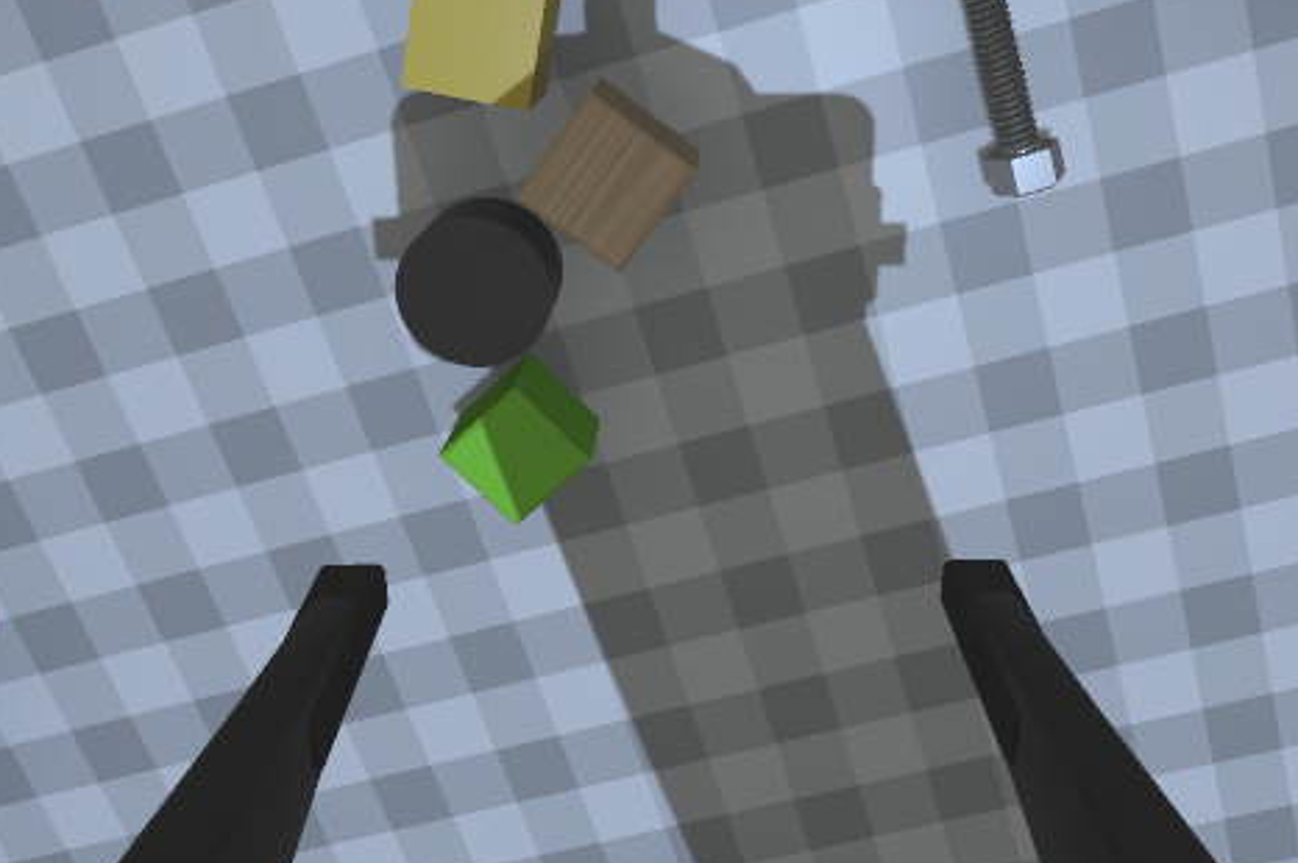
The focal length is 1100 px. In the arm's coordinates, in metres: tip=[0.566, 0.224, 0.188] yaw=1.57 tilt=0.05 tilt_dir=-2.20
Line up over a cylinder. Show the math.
Cylinder: pixel (480, 282)
Spot straight below the gripper: (684, 307)
Gap right in the picture ≈ -0.048 m
Gap up in the picture ≈ 0.013 m
Picture right, in the arm's axes = (cos(yaw), sin(yaw)) = (cos(1.57), sin(1.57)) = (0.001, 1.000)
Picture up, in the arm's axes = (-sin(yaw), cos(yaw)) = (-1.000, 0.001)
Move = gap right * picture right + gap up * picture up = -0.048 * (0.001, 1.000) + 0.013 * (-1.000, 0.001) = (-0.013, -0.048) m
Goal = tip + move = (0.566, 0.224) + (-0.013, -0.048) = (0.553, 0.176) m
Distance to move = sqrt((-0.013)^2 + (-0.048)^2) = 0.050 m
Lined up already (within 0.02 m)? 0.050 >= 0.02, so no
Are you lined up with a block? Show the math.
Block: pixel (611, 176)
Spot straight below the gripper: (684, 307)
Gap right in the picture ≈ -0.015 m
Gap up in the picture ≈ 0.041 m
Picture right, in the arm's axes = (cos(yaw), sin(yaw)) = (cos(1.57), sin(1.57)) = (0.001, 1.000)
Picture up, in the arm's axes = (-sin(yaw), cos(yaw)) = (-1.000, 0.001)
Move = gap right * picture right + gap up * picture up = -0.015 * (0.001, 1.000) + 0.041 * (-1.000, 0.001) = (-0.041, -0.015) m
Goal = tip + move = (0.566, 0.224) + (-0.041, -0.015) = (0.525, 0.209) m
Distance to move = sqrt((-0.041)^2 + (-0.015)^2) = 0.044 m
Lined up (within 0.02 m)? 0.044 >= 0.02, so no
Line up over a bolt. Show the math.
Bolt: pixel (1001, 62)
Spot straight below the gripper: (684, 307)
Gap right in the picture ≈ 0.074 m
Gap up in the picture ≈ 0.065 m
Picture right, in the arm's axes = (cos(yaw), sin(yaw)) = (cos(1.57), sin(1.57)) = (0.001, 1.000)
Picture up, in the arm's axes = (-sin(yaw), cos(yaw)) = (-1.000, 0.001)
Move = gap right * picture right + gap up * picture up = 0.074 * (0.001, 1.000) + 0.065 * (-1.000, 0.001) = (-0.065, 0.074) m
Goal = tip + move = (0.566, 0.224) + (-0.065, 0.074) = (0.501, 0.298) m
Distance to move = sqrt((-0.065)^2 + 0.074^2) = 0.098 m
Lined up already (within 0.02 m)? 0.098 >= 0.02, so no
